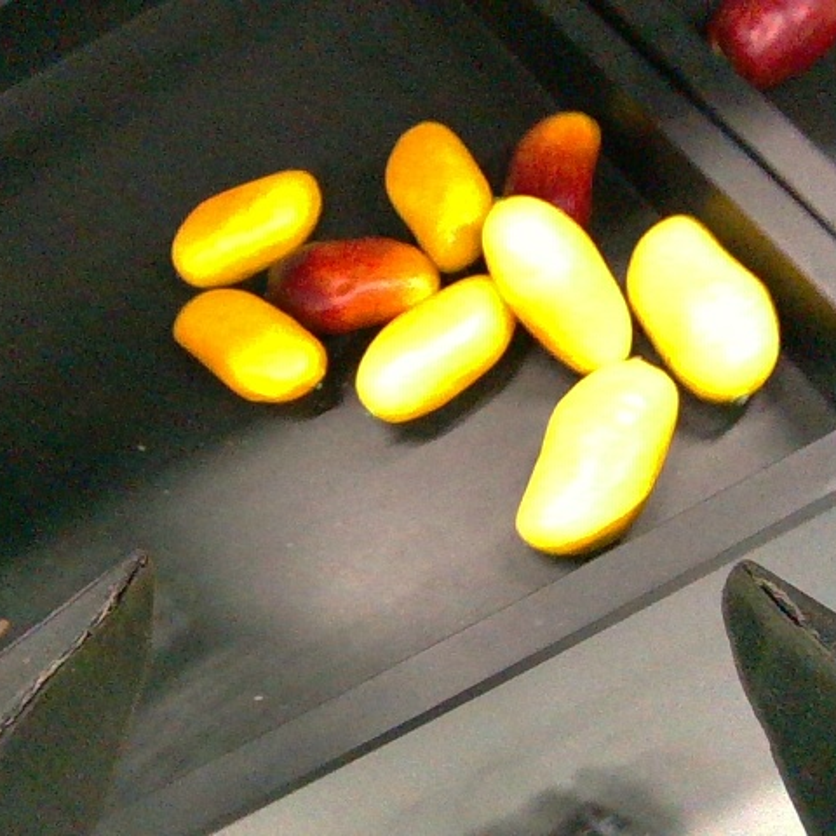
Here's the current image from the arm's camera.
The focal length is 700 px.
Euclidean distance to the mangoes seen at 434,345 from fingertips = 0.31 metres
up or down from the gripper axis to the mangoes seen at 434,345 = down
